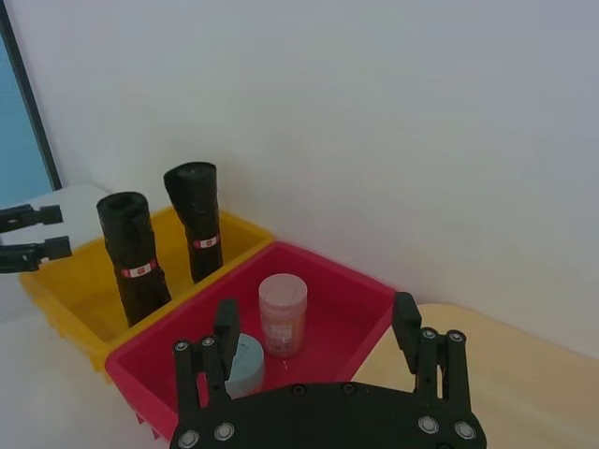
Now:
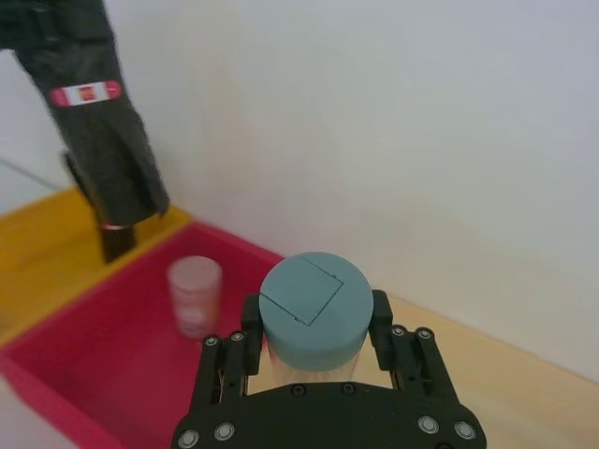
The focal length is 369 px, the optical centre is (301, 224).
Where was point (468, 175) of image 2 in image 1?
[586, 181]
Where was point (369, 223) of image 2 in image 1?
[465, 238]
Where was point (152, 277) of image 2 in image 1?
[240, 294]
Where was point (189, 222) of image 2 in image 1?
[273, 240]
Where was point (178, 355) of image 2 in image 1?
[266, 373]
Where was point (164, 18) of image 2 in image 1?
[255, 47]
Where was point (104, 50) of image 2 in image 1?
moved
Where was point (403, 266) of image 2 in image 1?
[506, 285]
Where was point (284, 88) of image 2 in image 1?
[373, 103]
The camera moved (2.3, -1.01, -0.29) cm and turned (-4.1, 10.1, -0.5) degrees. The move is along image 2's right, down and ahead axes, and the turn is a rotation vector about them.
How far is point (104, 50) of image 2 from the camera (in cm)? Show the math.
In image 1: it moved, so can't triangulate
Estimated depth ≈ 20.9 cm
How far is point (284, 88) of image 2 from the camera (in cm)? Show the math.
In image 1: (373, 103)
Lens distortion: small
With the camera's turn undone = (373, 103) rotated by (4.1, -10.1, 0.5) degrees = (309, 76)
Disparity in x = 309 - 284 = 25 px
Pixels from centre = 309 - 301 = 8 px
Depth = (focal length · move right - pixels from centre · move ahead) / disparity = (369 · 2.3 - 8 · (-0.29)) / 25 = (848.7 - (-2.32)) / 25 = 851.02 / 25 = 34.0 cm
